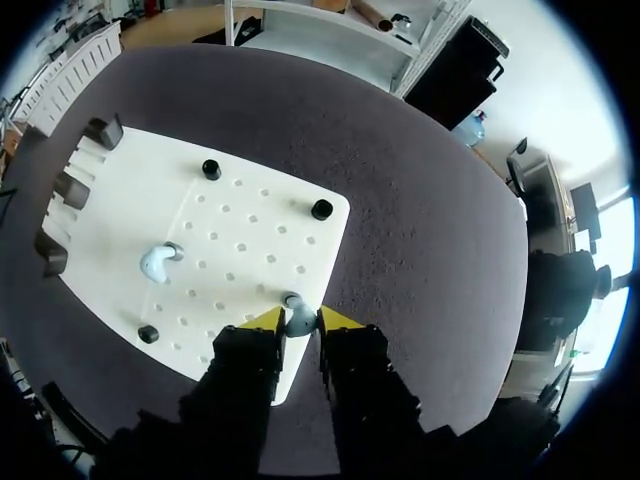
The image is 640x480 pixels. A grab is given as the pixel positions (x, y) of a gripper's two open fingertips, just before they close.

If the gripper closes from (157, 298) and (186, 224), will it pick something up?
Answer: Yes

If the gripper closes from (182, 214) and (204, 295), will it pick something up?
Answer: No

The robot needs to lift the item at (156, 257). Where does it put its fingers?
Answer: [[158, 226], [183, 304]]

